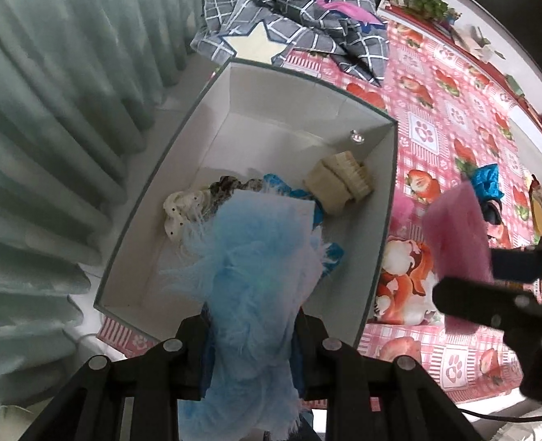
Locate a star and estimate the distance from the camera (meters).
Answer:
(256, 44), 0.346 meters

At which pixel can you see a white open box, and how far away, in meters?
[245,89], 0.281 meters

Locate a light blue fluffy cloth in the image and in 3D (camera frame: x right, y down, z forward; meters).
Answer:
[253, 266], at (-0.006, 0.016, 0.088)

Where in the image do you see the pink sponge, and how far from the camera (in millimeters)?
[458, 233], 87 millimeters

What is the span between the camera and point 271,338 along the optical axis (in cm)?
8.5

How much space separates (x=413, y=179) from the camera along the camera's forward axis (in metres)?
0.340

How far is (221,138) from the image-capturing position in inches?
12.20

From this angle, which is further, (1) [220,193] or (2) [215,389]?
(1) [220,193]

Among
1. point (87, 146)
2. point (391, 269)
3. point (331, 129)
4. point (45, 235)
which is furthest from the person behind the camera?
point (87, 146)

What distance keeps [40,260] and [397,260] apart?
79.7 cm

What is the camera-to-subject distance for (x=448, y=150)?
0.376 meters

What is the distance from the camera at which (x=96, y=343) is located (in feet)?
2.145

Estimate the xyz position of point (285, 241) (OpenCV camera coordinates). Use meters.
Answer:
(0.005, 0.008, 0.090)

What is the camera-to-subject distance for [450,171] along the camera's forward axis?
1.188 ft

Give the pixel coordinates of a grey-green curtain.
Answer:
(32, 138)

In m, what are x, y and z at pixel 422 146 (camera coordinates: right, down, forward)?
(0.263, -0.129, 0.365)

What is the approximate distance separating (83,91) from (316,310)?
2.437 ft

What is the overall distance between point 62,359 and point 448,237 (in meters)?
1.081

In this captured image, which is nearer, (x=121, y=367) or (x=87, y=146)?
(x=121, y=367)

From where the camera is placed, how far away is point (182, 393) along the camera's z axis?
60 mm

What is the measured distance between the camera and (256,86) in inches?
10.71

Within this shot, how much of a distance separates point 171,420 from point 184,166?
9.25 inches
